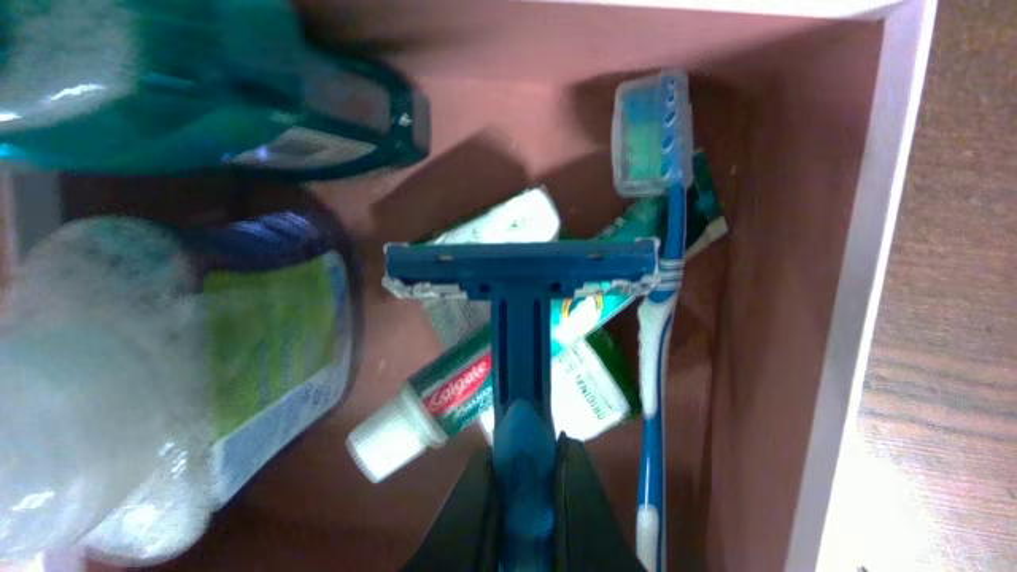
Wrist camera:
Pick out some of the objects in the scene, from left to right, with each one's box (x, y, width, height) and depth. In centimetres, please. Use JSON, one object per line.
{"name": "teal mouthwash bottle", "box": [0, 0, 429, 180], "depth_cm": 7.1}
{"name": "pink box", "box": [168, 0, 768, 572], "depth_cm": 13.1}
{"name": "blue toothbrush", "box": [612, 73, 79, 499], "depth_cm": 15.8}

